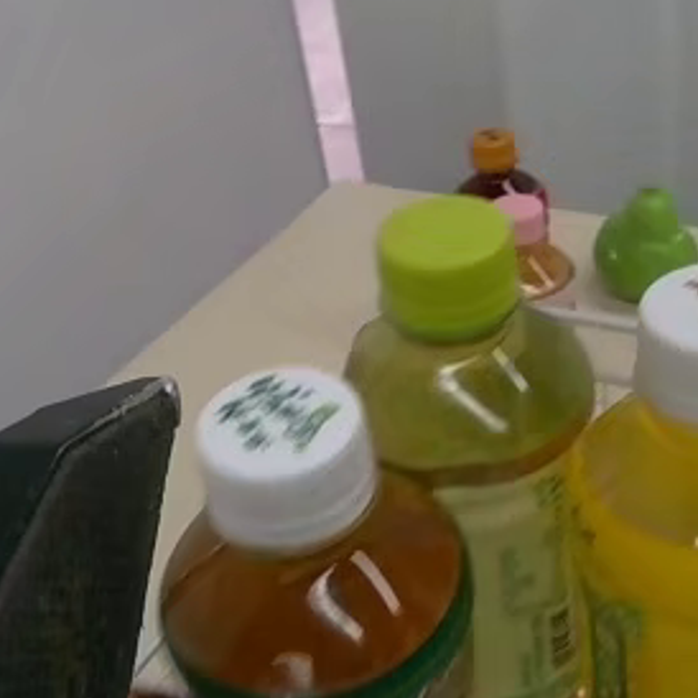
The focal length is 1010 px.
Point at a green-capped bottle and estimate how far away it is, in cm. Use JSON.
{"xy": [475, 385], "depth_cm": 23.7}
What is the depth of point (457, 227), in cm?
24.1
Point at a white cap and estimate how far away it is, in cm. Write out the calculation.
Position in the image: (289, 470)
Edge pixels: (204, 478), (368, 442)
Size in pixels = √((368 - 204)² + (478 - 442)²) = 168 px
Actual size ≈ 3.2 cm
Distance = focal length · actual size / size in pixels = 1010 · 3.2 / 168 = 19.2 cm
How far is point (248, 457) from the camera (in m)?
0.192
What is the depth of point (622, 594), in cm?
19.1
